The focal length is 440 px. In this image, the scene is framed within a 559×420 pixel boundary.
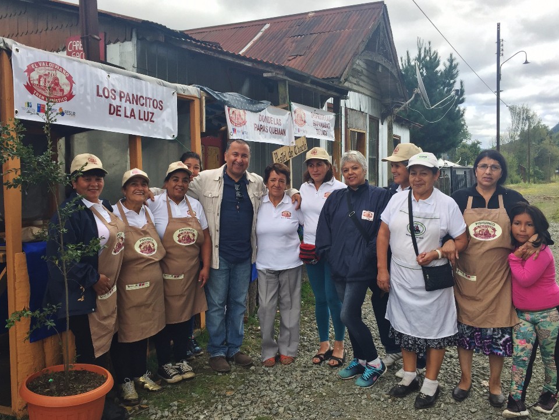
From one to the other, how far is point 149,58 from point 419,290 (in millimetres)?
5370

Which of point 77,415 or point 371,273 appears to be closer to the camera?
point 77,415

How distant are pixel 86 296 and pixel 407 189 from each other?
2.45m

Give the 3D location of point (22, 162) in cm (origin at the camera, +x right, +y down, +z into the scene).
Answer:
(-186, -34, 321)

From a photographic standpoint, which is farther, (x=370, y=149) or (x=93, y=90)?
(x=370, y=149)

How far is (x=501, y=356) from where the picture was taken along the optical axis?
3185mm

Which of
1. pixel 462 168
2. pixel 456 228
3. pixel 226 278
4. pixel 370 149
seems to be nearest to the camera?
pixel 456 228

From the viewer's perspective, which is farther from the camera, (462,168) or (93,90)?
(462,168)

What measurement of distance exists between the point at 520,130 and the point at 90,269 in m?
68.5

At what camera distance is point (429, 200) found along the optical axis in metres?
3.20

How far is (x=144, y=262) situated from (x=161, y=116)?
1641mm

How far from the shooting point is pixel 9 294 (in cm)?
306

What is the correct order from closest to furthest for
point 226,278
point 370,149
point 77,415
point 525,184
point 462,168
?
1. point 77,415
2. point 226,278
3. point 370,149
4. point 462,168
5. point 525,184

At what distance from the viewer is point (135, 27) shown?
6390 millimetres

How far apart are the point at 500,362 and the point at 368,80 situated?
10075 millimetres

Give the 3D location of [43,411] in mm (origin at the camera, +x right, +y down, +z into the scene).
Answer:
(-1381, 1180, 2599)

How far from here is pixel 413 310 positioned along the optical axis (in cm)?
324

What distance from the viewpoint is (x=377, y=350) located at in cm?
456

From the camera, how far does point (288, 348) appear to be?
4.14 m

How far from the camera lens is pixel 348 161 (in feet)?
12.0

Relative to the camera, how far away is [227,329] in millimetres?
4120

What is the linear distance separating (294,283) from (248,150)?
1278 mm

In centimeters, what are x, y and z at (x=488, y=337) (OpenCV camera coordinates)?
(151, 92, 319)
